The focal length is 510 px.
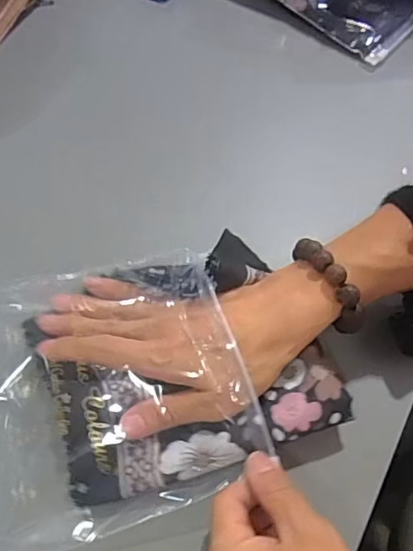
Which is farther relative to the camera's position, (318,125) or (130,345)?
(318,125)

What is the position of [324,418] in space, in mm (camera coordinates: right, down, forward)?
(76, 93, 320)

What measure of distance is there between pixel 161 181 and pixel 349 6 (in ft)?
0.854

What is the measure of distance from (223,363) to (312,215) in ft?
1.025

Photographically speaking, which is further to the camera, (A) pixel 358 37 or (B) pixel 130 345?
(A) pixel 358 37

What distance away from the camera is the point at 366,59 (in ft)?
1.742

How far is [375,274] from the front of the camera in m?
0.321

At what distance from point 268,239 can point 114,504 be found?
1.162 feet

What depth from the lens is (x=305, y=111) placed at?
1.751ft

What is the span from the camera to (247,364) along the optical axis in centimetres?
32.0

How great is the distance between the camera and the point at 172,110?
1.801 ft

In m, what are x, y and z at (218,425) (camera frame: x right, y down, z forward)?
(0.008, 0.099, 0.328)

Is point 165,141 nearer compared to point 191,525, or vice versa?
point 191,525

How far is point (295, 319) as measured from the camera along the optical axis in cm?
32.1

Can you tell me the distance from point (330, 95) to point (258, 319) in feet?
0.986

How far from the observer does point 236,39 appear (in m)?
0.565

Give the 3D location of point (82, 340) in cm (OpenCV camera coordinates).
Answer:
(-8.2, 4.5, 34.1)

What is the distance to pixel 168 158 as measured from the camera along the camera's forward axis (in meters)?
0.556

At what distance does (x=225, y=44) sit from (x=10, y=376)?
406 mm

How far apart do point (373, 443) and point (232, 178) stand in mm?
323

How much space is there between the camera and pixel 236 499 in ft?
0.961
